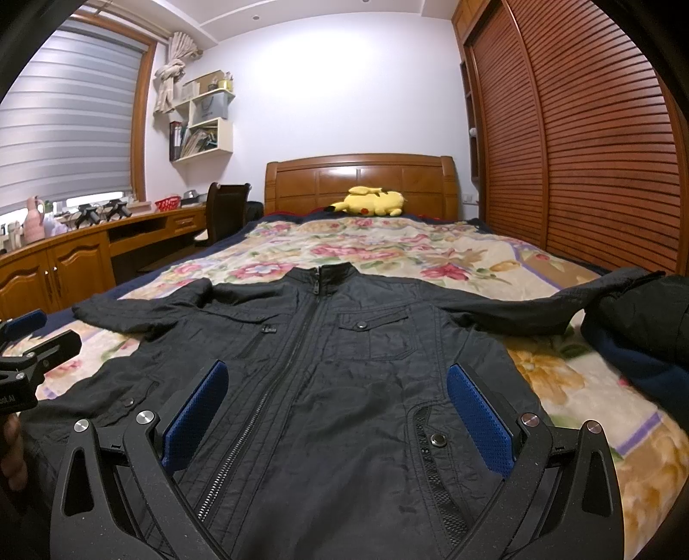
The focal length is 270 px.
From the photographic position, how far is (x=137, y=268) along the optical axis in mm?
1268

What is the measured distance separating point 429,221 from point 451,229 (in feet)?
0.744

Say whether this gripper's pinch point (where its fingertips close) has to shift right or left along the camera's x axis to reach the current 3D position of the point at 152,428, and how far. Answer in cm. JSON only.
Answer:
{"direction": "left", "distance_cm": 5.7}

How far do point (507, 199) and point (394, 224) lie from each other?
0.685m

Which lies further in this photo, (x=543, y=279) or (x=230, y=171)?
(x=230, y=171)

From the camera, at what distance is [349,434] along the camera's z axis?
0.188 m

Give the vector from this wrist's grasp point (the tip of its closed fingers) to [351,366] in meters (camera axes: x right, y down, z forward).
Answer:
(0.017, 0.059, 0.177)

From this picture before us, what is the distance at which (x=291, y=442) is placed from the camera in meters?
0.178

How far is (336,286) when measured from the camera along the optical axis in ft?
1.796

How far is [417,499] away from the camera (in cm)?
12.1

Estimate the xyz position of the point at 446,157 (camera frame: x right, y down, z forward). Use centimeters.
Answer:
(84.3, -98.2, 174.2)

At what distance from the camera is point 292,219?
5.703 ft

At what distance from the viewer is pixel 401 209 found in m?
1.639

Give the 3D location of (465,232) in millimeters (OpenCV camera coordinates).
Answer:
(702, -290, 1307)

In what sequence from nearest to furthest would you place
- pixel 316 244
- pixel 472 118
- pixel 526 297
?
pixel 526 297, pixel 316 244, pixel 472 118

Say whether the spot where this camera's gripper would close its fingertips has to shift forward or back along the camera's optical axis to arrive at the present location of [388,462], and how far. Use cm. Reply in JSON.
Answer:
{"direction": "forward", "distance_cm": 2.7}

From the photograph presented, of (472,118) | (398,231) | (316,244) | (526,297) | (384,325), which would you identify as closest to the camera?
(384,325)

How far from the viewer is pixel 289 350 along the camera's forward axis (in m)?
0.352

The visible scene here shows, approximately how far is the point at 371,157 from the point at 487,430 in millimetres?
2027

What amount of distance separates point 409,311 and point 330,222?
1.267m

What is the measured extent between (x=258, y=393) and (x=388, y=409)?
0.414ft

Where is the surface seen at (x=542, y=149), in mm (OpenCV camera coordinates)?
(837, -552, 726)

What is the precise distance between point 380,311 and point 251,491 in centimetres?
34.5

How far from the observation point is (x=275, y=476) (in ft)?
0.471

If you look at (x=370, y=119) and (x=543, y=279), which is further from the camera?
(x=370, y=119)

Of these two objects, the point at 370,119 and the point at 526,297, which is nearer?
the point at 526,297

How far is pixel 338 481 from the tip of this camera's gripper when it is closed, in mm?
94
